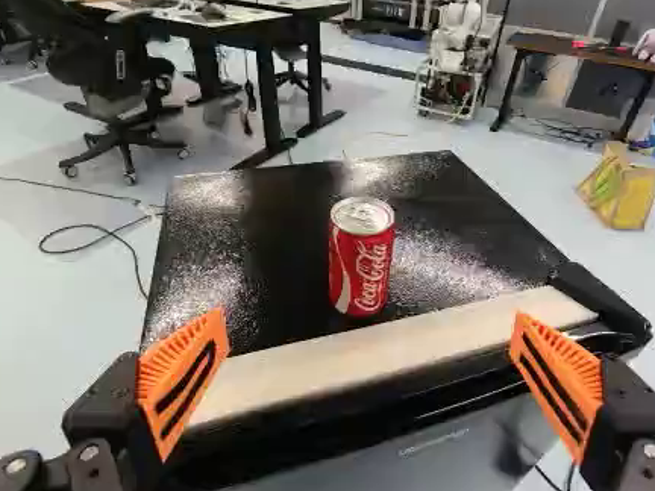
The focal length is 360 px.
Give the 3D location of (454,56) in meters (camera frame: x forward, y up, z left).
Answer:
(2.720, 1.472, -0.990)

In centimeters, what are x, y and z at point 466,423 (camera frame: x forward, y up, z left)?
(31.7, -16.2, -12.6)

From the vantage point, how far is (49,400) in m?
1.10

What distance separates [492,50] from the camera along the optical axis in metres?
2.80

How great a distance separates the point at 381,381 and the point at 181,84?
3.77 m

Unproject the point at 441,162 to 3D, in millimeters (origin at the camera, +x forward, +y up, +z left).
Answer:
(606, 142, -198)

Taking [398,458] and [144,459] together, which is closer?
[144,459]

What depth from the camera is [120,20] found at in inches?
62.96

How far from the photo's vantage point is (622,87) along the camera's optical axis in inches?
101.51

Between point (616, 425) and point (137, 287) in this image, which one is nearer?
point (616, 425)

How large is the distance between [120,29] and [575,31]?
3148 millimetres

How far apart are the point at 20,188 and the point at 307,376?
2.33 m

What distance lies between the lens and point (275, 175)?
57.5 centimetres

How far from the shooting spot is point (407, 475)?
0.36 m

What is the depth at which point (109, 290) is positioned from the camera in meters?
1.44

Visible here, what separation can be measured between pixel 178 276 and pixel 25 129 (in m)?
2.96

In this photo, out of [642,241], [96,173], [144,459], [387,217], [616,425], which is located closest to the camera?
[616,425]

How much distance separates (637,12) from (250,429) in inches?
145.10

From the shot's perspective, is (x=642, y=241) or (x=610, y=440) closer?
(x=610, y=440)

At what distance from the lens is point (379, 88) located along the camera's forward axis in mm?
3555

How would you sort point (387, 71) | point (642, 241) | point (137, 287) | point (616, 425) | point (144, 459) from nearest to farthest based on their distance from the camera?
point (616, 425) → point (144, 459) → point (137, 287) → point (642, 241) → point (387, 71)

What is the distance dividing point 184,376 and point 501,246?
1.316 feet

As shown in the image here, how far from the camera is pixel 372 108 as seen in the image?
3.11 metres
